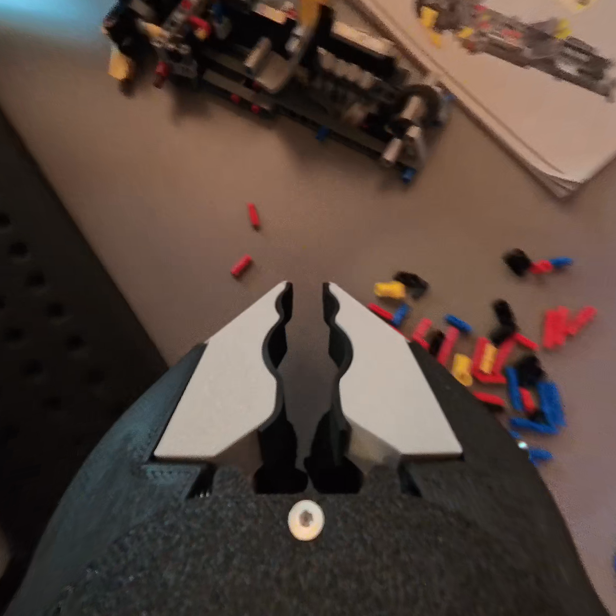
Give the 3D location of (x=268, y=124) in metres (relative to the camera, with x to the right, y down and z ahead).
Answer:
(-0.027, -0.127, 0.209)

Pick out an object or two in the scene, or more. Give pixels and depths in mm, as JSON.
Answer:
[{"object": "part-built chassis", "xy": [294, 63], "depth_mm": 172}, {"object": "grey table", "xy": [172, 208], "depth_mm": 195}, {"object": "instruction booklet", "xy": [531, 89], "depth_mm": 211}]

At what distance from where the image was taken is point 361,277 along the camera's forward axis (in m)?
0.185

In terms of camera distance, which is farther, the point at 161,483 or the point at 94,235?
the point at 94,235

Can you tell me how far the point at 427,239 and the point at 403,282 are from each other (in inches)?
1.34

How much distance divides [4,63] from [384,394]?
1.108 feet

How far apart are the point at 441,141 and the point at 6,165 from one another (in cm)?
27.5

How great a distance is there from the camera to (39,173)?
193 mm

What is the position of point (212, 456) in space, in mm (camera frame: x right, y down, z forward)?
(-20, 32, 63)

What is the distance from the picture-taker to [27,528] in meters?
0.138

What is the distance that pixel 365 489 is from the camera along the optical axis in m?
0.056

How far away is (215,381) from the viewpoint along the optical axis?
3.20 inches

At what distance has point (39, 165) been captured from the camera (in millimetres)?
200

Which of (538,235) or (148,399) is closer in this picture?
(148,399)

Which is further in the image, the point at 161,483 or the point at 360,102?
the point at 360,102

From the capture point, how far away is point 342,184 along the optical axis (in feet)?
0.653

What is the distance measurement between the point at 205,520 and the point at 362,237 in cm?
17.2

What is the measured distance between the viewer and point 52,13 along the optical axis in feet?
0.749
